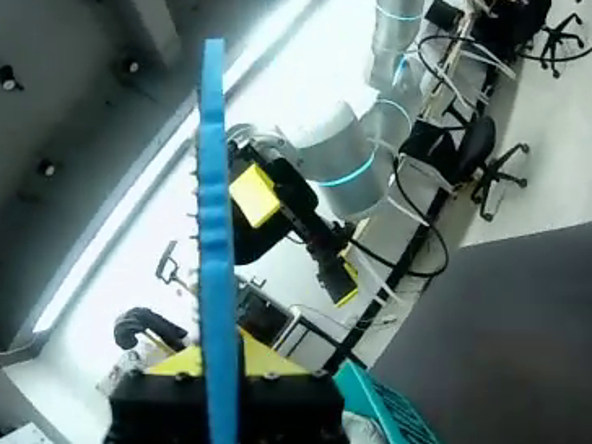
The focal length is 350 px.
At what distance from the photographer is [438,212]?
11.143 ft

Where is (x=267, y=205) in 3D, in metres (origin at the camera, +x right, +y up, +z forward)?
(-0.016, 0.009, 0.197)

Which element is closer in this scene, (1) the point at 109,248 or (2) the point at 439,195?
(1) the point at 109,248

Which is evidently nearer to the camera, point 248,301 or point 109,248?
point 248,301

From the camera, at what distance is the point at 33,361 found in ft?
9.05

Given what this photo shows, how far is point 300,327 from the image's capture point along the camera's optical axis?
3055 mm

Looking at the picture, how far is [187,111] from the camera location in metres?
2.97

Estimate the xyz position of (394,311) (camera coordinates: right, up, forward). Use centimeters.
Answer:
(90.2, -78.2, 291.0)

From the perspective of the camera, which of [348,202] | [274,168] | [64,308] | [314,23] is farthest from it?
[314,23]

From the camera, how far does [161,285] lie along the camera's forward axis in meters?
3.06

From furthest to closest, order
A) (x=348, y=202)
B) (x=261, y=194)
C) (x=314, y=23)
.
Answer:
(x=314, y=23), (x=348, y=202), (x=261, y=194)

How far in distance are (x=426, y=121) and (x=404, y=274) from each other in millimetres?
1450

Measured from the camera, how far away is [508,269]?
1.928 ft

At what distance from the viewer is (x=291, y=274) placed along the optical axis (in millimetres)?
3147

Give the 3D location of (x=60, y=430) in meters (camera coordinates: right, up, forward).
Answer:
(-2.060, -2.010, 2.192)

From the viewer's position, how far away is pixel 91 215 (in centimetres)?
288.0

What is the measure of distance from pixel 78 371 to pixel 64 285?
3.444ft

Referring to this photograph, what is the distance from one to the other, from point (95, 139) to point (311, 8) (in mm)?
2908

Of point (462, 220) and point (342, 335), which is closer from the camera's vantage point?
point (462, 220)

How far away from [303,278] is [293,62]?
2.26 m

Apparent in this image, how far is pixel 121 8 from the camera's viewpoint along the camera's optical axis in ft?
6.98

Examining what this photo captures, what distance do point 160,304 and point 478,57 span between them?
4.33 meters

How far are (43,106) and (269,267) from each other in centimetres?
250.4
